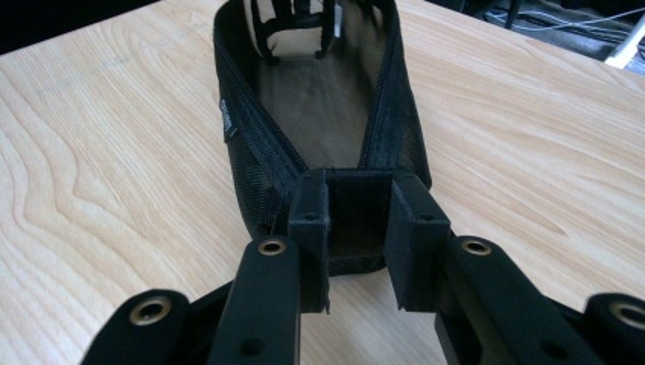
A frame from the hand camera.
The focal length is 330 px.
Range to point column 364, row 192? -> 93 mm
How much distance lies between point column 364, row 192 and point column 92, row 279, point to point? -> 144 mm
How much extra depth does point column 517, row 46 have over point column 365, row 196? -> 198 mm
delta depth point column 193, row 50 vs point column 378, row 327? -> 144 mm
Of the two, point column 399, row 155 and point column 92, row 279, which is closest to the camera? -> point column 399, row 155
How far apart are point column 517, row 46 and point column 193, row 50 in real space, point to point? -> 285 mm
